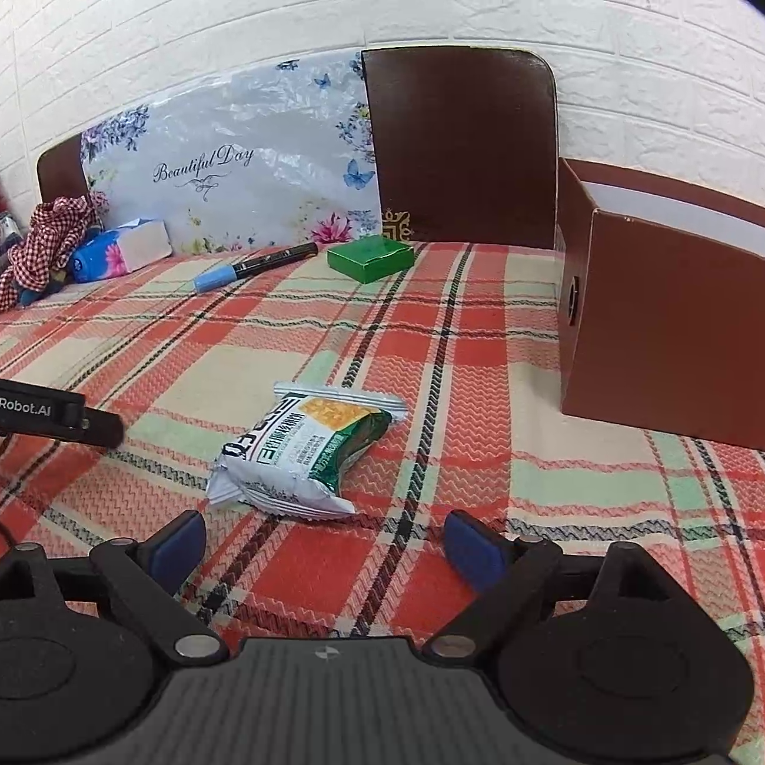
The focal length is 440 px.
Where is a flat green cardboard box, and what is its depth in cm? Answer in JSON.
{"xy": [370, 258], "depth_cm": 36.4}
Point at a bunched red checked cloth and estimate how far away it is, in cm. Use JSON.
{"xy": [49, 241], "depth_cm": 49.8}
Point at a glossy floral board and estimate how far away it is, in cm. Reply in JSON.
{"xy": [235, 176], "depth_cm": 49.7}
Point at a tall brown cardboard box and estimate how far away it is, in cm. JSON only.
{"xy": [676, 329], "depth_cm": 14.3}
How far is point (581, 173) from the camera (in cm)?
24.9
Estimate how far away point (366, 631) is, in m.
0.124
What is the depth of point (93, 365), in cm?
31.0
